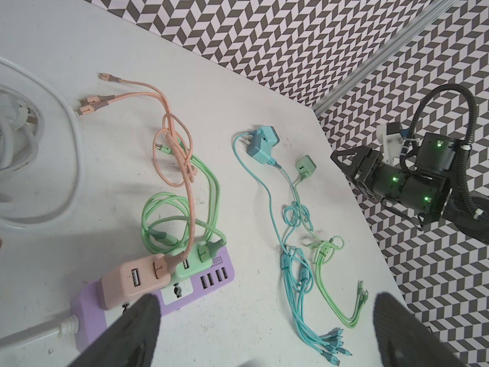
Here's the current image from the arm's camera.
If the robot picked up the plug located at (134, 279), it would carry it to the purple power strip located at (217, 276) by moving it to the right in the frame.
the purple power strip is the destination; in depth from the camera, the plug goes farther
